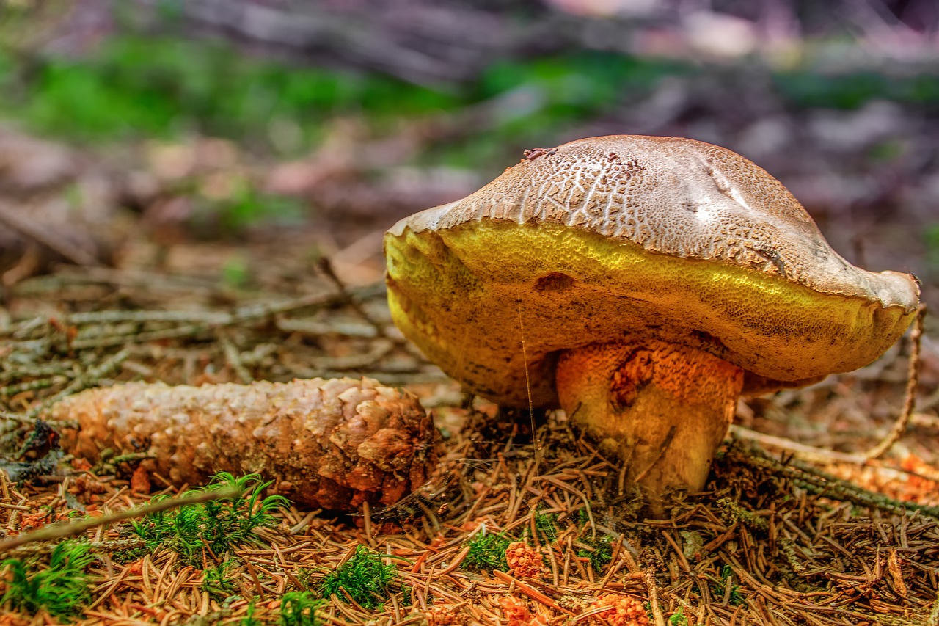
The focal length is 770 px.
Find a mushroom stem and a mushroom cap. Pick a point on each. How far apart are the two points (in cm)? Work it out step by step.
Mushroom stem: at (651, 409), depth: about 20.8 cm
Mushroom cap: at (633, 271), depth: about 16.9 cm
Difference across the image: about 3.8 cm
Depth difference = 20.8 - 16.9 = 3.9 cm
Distance = sqrt(difference across the image^2 + depth difference^2) = sqrt(3.8^2 + 3.9^2) = 5.4 cm
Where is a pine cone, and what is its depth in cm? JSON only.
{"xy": [264, 434], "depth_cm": 19.8}
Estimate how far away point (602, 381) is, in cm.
21.6
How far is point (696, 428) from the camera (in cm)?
20.7
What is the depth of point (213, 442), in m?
0.200
